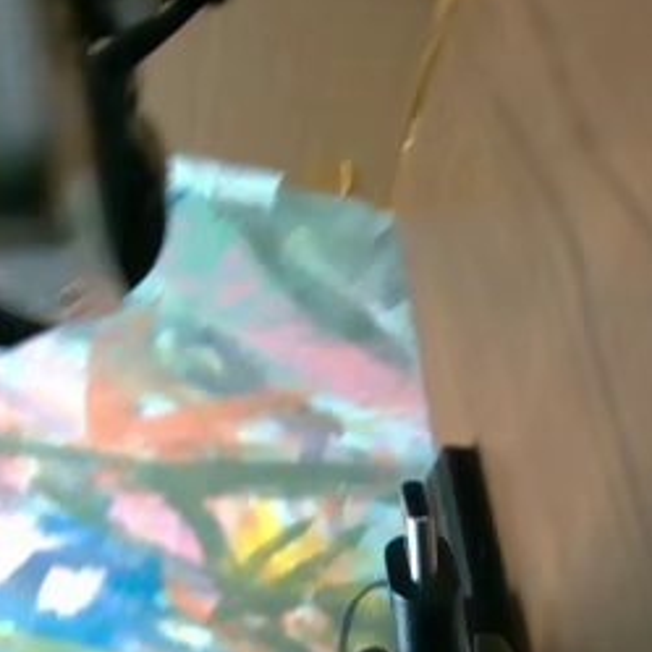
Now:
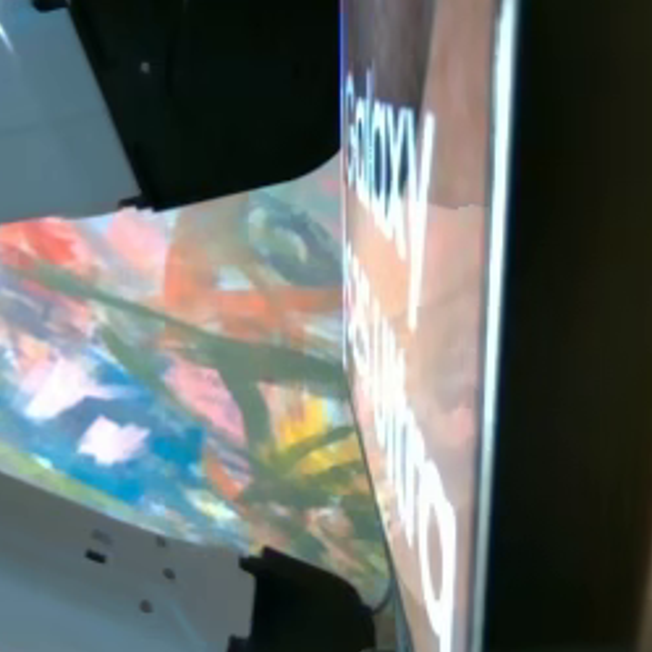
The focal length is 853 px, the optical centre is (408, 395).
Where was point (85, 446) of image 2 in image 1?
[43, 601]
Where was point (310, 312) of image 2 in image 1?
[239, 420]
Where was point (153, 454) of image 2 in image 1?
[114, 593]
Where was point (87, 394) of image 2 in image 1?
[35, 547]
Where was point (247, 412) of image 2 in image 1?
[200, 530]
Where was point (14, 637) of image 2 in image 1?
out of view
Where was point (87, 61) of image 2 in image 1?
moved
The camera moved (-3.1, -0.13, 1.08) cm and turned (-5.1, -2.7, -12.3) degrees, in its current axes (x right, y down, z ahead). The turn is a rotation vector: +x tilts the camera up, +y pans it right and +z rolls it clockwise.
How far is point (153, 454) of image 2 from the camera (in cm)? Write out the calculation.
In image 1: (114, 593)
Lens distortion: small
With the camera's turn undone = (114, 593) rotated by (5.1, 2.7, 12.3) degrees = (135, 452)
Shift in x = 135 - 153 = -18 px
Pixels from centre = 135 - 408 = -273 px
Depth = (focal length * move right - pixels from centre * move ahead) / shift = (853 * (-3.1) - (-273) * 1.08) / (-18) = (-2644.3 - (-294.84)) / (-18) = -2349.46 / (-18) = 130.5 cm
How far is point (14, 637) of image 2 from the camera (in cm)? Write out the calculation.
In image 1: out of view, so can't triangulate
Depth by eye ~ 31.3 cm
